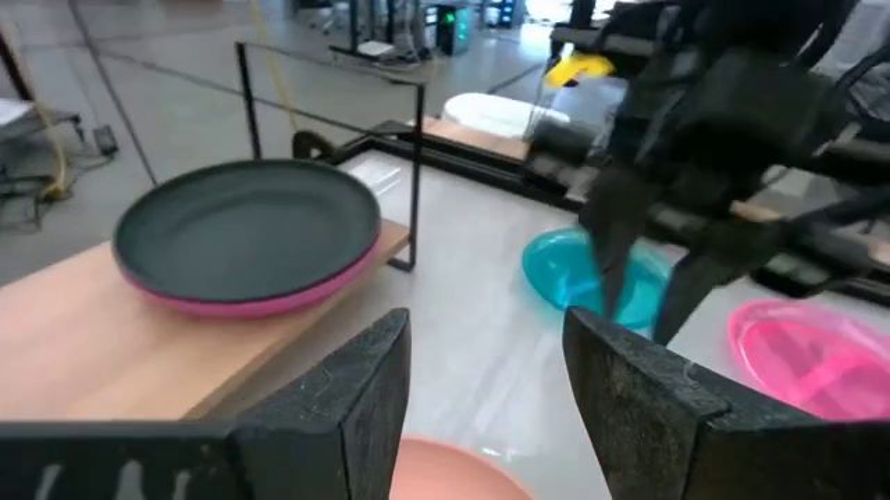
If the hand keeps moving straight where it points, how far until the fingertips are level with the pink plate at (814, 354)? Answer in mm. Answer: 244 millimetres
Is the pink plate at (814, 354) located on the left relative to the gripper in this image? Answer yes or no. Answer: No
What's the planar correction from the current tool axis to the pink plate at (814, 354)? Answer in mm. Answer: Right by 312 millimetres / down by 163 millimetres
